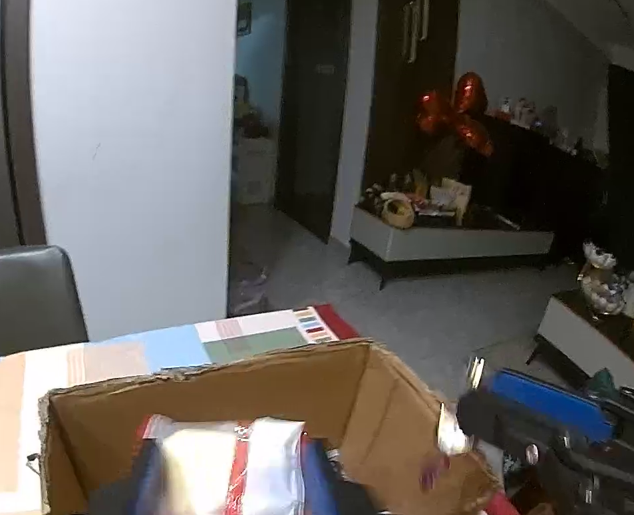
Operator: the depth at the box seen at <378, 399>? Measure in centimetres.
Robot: 29.6 cm
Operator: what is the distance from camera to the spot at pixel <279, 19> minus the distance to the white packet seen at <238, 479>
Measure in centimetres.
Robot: 305.9 cm
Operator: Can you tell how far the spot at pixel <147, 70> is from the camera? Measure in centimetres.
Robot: 103.6 cm
